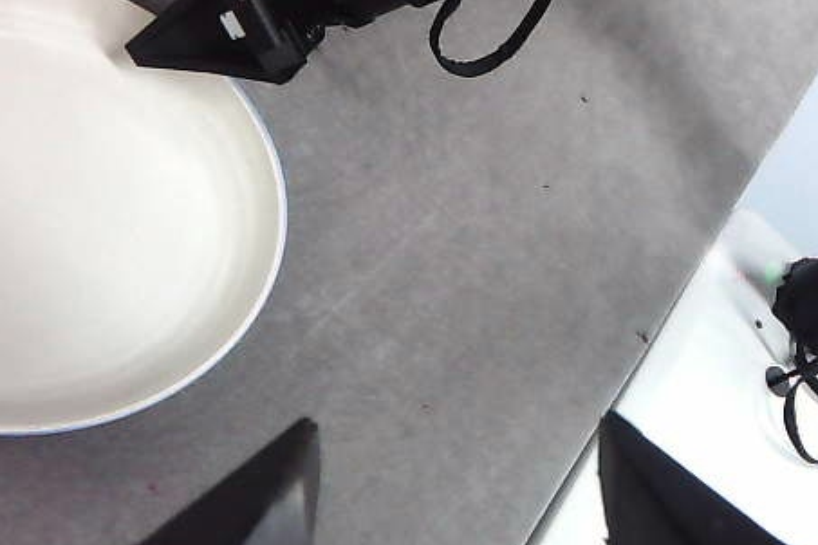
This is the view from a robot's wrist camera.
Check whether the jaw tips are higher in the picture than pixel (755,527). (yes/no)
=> Yes.
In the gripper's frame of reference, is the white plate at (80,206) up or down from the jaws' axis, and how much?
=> Down 3.5 cm.
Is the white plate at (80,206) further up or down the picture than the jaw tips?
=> Up.
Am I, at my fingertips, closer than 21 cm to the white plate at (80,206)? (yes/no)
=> No.
